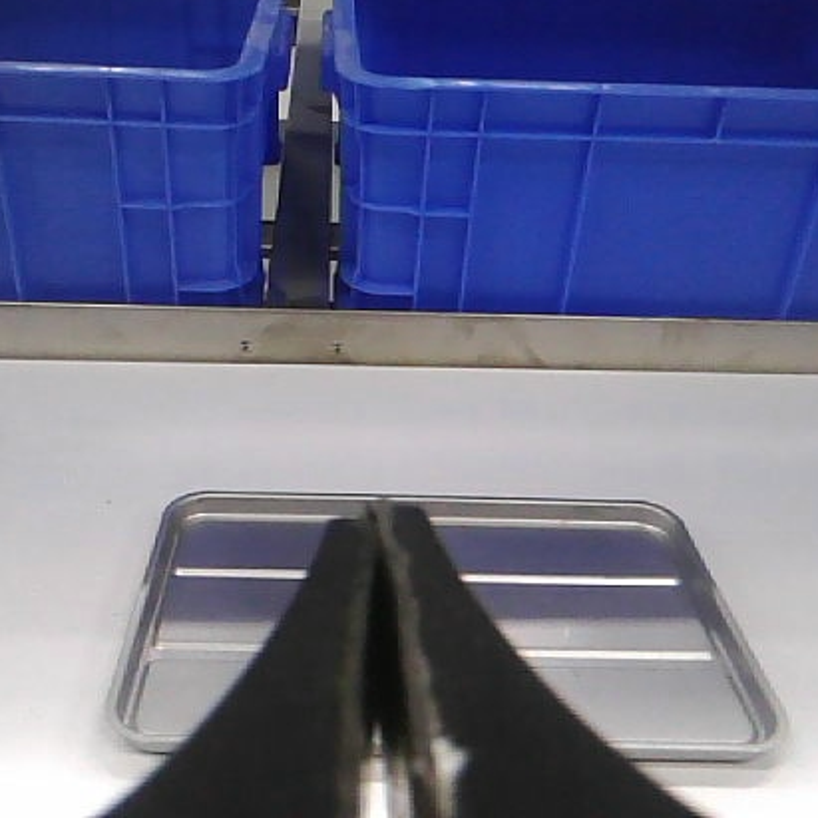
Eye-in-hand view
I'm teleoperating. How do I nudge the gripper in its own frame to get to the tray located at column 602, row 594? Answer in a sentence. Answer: You'd move 0.097m right, 0.182m down and 0.249m forward.
